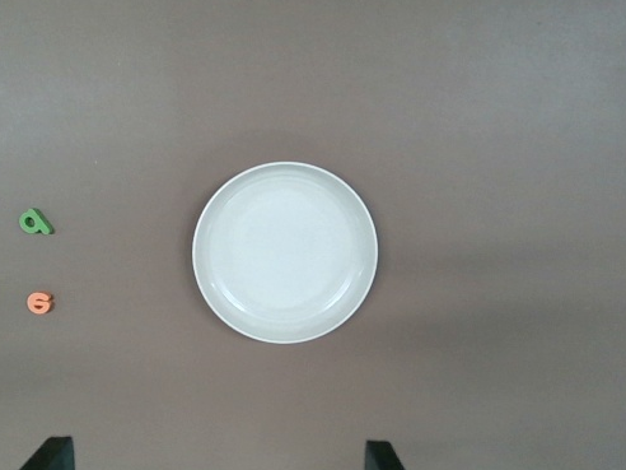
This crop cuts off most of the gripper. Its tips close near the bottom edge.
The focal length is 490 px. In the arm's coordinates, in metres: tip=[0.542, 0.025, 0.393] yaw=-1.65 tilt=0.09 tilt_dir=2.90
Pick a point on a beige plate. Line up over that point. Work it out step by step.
Beige plate: at (285, 254)
Going straight down, the gripper lands at: (248, 254)
Offset right in the picture ≈ 0.042 m
Offset up in the picture ≈ 0.000 m
Picture right, in the arm's axes = (cos(yaw), sin(yaw)) = (cos(-1.65), sin(-1.65)) = (-0.079, -0.997)
Picture up, in the arm's axes = (-sin(yaw), cos(yaw)) = (0.997, -0.079)
Move = offset right × picture right + offset up × picture up = 0.042 × (-0.079, -0.997) + 0.000 × (0.997, -0.079) = (-0.003, -0.042) m
Target = tip + move = (0.542, 0.025) + (-0.003, -0.042) = (0.539, -0.017) m
Length of the move = √((-0.003)² + (-0.042)²) = 0.042 m
Lined up before moving (within 0.02 m)? 0.042 ≥ 0.02, so no
